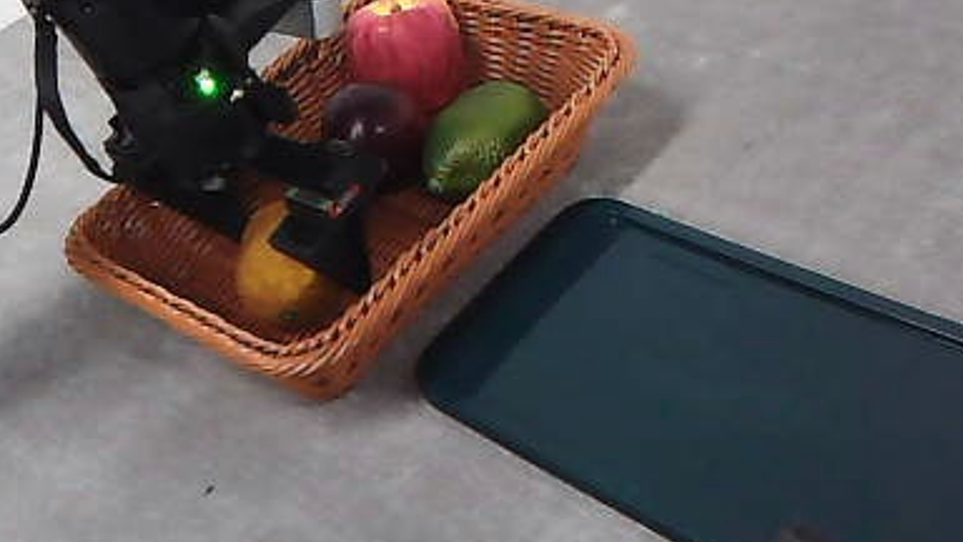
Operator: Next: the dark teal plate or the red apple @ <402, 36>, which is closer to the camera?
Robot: dark teal plate
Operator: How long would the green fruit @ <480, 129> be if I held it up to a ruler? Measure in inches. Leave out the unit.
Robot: 2.9
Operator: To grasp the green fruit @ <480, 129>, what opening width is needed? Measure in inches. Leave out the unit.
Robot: 1.7
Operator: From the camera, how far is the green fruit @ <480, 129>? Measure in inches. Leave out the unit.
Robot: 23.3
